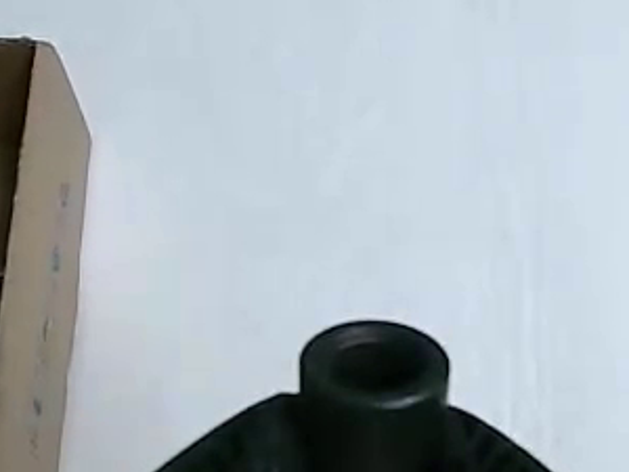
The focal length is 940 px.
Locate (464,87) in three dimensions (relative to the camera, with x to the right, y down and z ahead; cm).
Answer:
(5.5, -5.5, 34.8)

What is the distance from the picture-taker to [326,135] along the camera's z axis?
1.119ft

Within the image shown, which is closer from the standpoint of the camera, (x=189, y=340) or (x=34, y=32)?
(x=189, y=340)

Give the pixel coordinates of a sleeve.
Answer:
[372,384]

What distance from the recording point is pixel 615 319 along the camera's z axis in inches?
11.84

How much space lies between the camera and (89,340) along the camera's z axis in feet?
1.007

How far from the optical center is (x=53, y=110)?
0.300 metres

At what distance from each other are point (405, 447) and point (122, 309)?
0.200m

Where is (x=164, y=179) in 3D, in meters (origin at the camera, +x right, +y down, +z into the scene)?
(-0.052, -0.019, 0.336)

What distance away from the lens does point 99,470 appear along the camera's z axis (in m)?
0.285

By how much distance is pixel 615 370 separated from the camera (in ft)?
0.960

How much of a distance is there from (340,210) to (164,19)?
4.17 inches

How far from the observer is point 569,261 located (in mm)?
312

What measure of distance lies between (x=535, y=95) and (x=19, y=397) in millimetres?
205

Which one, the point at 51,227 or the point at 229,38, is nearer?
the point at 51,227

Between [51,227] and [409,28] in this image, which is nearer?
[51,227]

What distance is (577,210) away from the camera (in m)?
0.321

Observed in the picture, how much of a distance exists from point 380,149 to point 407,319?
67mm
